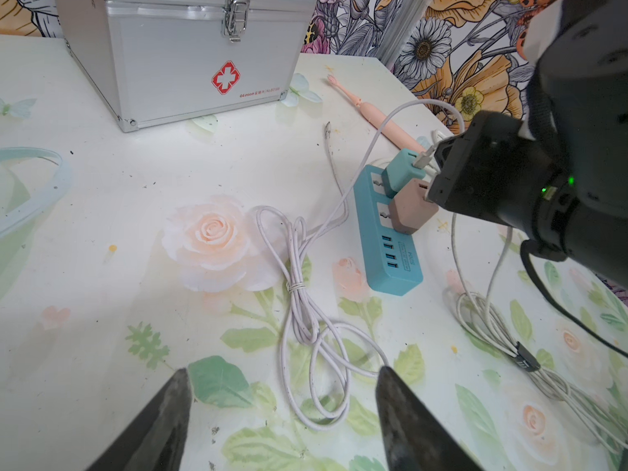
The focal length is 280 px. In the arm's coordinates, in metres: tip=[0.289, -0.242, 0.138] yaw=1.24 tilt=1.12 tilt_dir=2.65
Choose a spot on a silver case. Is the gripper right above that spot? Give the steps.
Silver case: at (151, 45)
Spot straight below the gripper: (228, 414)
Error right in the image ~ -0.118 m
Error up in the image ~ 0.270 m
Image right, in the arm's axes = (cos(yaw), sin(yaw)) = (cos(1.24), sin(1.24)) = (0.325, 0.946)
Image up, in the arm's axes = (-sin(yaw), cos(yaw)) = (-0.946, 0.325)
Move = error right * image right + error up * image up = -0.118 * (0.325, 0.946) + 0.270 * (-0.946, 0.325) = (-0.294, -0.024) m
Target = tip + move = (0.289, -0.242) + (-0.294, -0.024) = (-0.005, -0.266) m
Length of the move = sqrt((-0.294)**2 + (-0.024)**2) = 0.295 m
Lined up (within 0.02 m)? 0.295 >= 0.02, so no
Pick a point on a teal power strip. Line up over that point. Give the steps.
Teal power strip: at (393, 271)
Spot straight below the gripper: (228, 414)
Error right in the image ~ 0.154 m
Error up in the image ~ 0.122 m
Image right, in the arm's axes = (cos(yaw), sin(yaw)) = (cos(1.24), sin(1.24)) = (0.325, 0.946)
Image up, in the arm's axes = (-sin(yaw), cos(yaw)) = (-0.946, 0.325)
Move = error right * image right + error up * image up = 0.154 * (0.325, 0.946) + 0.122 * (-0.946, 0.325) = (-0.065, 0.185) m
Target = tip + move = (0.289, -0.242) + (-0.065, 0.185) = (0.224, -0.057) m
Length of the move = sqrt((-0.065)**2 + 0.185**2) = 0.196 m
Lined up to begin with (within 0.02 m)? 0.196 >= 0.02, so no
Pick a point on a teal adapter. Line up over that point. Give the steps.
Teal adapter: at (399, 172)
Spot straight below the gripper: (228, 414)
Error right in the image ~ 0.170 m
Error up in the image ~ 0.233 m
Image right, in the arm's axes = (cos(yaw), sin(yaw)) = (cos(1.24), sin(1.24)) = (0.325, 0.946)
Image up, in the arm's axes = (-sin(yaw), cos(yaw)) = (-0.946, 0.325)
Move = error right * image right + error up * image up = 0.170 * (0.325, 0.946) + 0.233 * (-0.946, 0.325) = (-0.165, 0.237) m
Target = tip + move = (0.289, -0.242) + (-0.165, 0.237) = (0.124, -0.005) m
Length of the move = sqrt((-0.165)**2 + 0.237**2) = 0.289 m
Lined up to begin with (within 0.02 m)? 0.289 >= 0.02, so no
